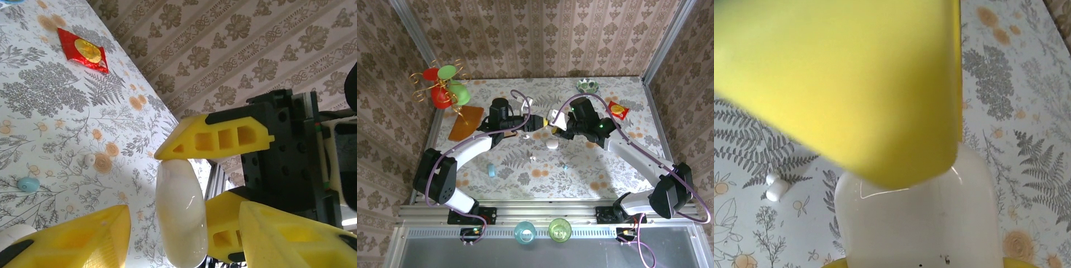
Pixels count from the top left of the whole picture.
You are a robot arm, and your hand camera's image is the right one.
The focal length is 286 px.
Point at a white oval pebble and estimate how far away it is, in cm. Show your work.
Position in the image: (777, 190)
Endpoints: (769, 200), (784, 181)
Apparent size = √((784 - 769)² + (200 - 181)²) = 24 px
Real size ≈ 2.1 cm
Depth = focal length × real size / apparent size = 286 × 2.1 / 24 = 25.0 cm
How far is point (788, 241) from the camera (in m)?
0.263
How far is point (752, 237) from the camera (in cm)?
25.4
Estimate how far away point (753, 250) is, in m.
0.251
